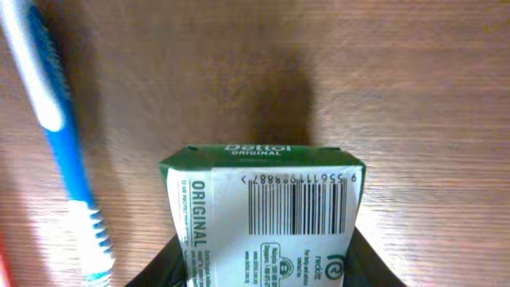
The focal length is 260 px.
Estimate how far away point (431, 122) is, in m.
0.104
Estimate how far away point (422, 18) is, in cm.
9.3
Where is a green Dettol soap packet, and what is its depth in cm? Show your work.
Location: (264, 198)
Opposite edges: (173, 215), (355, 215)
Apparent span = 355 − 173 = 182 px
Actual span ≈ 4.7 cm
Depth = focal length × actual span / apparent span = 260 × 4.7 / 182 = 6.7 cm
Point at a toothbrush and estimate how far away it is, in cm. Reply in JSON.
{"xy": [34, 54], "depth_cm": 8.9}
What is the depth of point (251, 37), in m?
0.097
